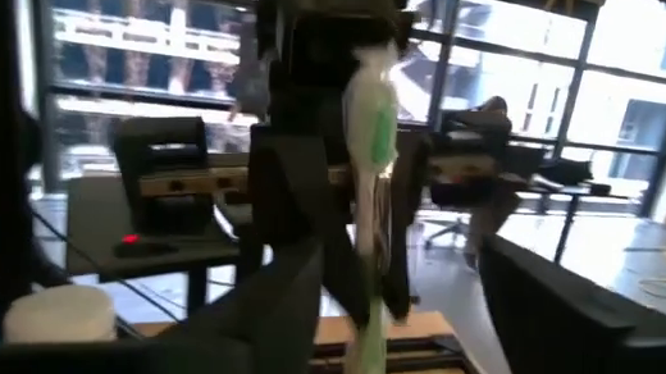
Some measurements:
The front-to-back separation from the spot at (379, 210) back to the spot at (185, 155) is 38 mm.
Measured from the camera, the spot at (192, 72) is 3489 mm away.
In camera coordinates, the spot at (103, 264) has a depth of 903 mm.
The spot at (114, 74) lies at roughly 3379 mm from the camera.
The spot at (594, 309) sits 63 mm from the camera.
